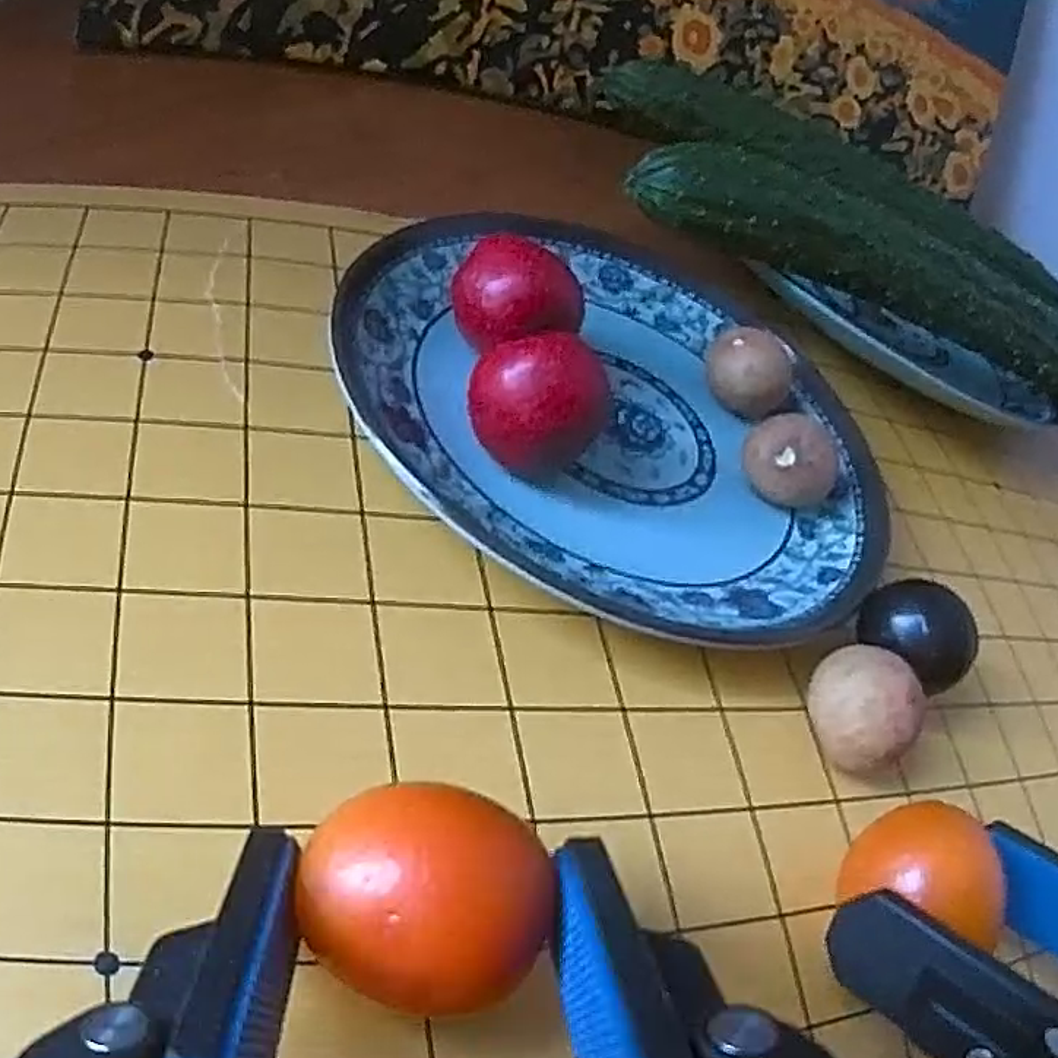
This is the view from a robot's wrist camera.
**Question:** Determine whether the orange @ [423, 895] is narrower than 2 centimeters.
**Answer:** No

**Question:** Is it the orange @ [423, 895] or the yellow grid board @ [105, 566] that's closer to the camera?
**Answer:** orange

